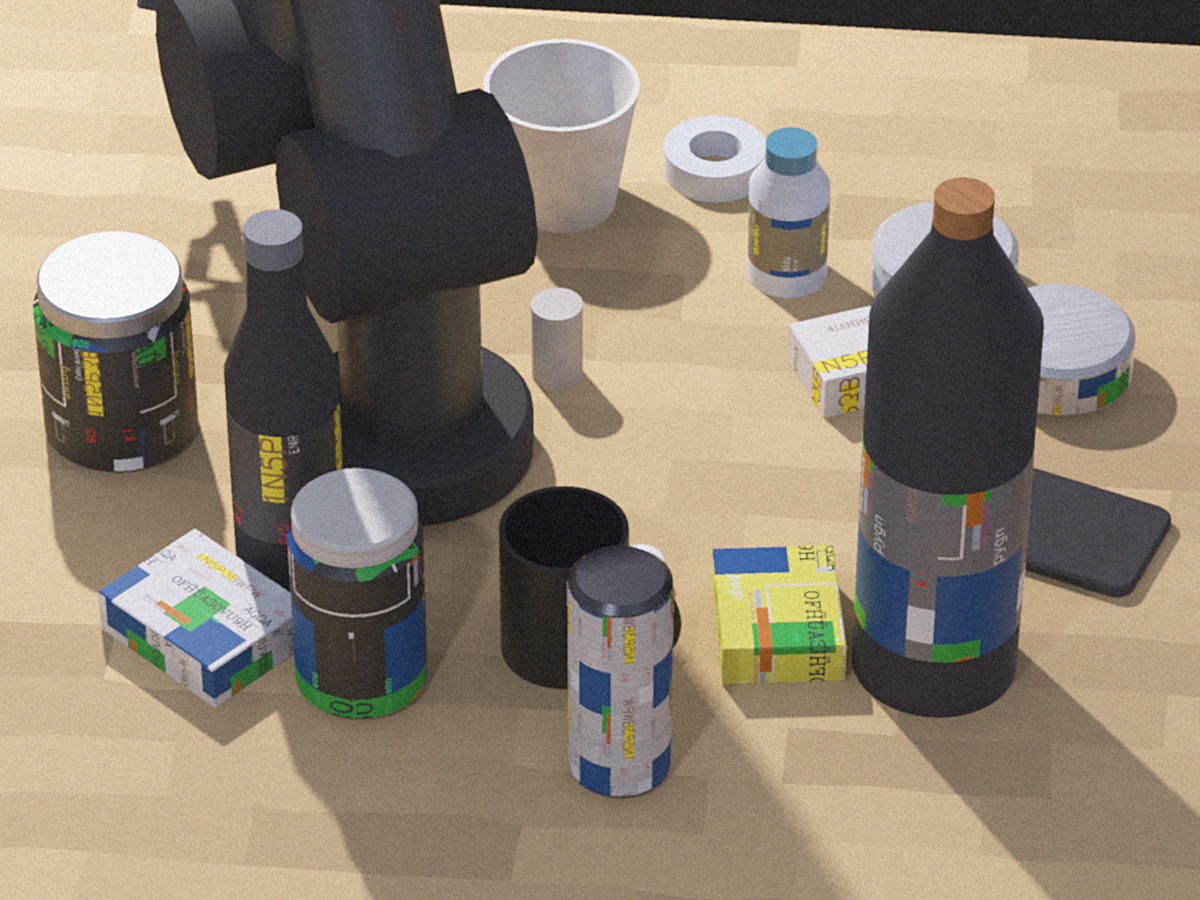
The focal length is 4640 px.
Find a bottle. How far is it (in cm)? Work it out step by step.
Pixel: (277, 396)
Edges: (225, 403), (338, 397)
Span in pixels = sqrt((338 - 225)^2 + (403 - 397)^2) = 113 px
Actual span ≈ 5.9 cm
Depth = focal length * actual span / span in pixels = 4640 * 5.9 / 113 = 242.3 cm
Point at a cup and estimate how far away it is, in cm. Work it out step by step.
Pixel: (568, 125)
Edges: (544, 40), (610, 213)
Span in pixels = sqrt((610 - 544)^2 + (213 - 40)^2) = 185 px
Actual span ≈ 11.0 cm
Depth = focal length * actual span / span in pixels = 4640 * 11.0 / 185 = 275.9 cm
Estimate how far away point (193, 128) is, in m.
2.527
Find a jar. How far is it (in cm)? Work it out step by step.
Pixel: (357, 593)
Edges: (352, 469), (363, 717)
Span in pixels = sqrt((363 - 352)^2 + (717 - 469)^2) = 248 px
Actual span ≈ 13.3 cm
Depth = focal length * actual span / span in pixels = 4640 * 13.3 / 248 = 248.8 cm
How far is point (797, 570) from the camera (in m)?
2.492
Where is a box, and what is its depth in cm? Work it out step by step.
Pixel: (201, 617)
Edges: (135, 568), (275, 666)
Span in pixels = sqrt((275 - 135)^2 + (666 - 568)^2) = 171 px
Actual span ≈ 9.5 cm
Depth = focal length * actual span / span in pixels = 4640 * 9.5 / 171 = 257.8 cm
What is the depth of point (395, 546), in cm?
237.0
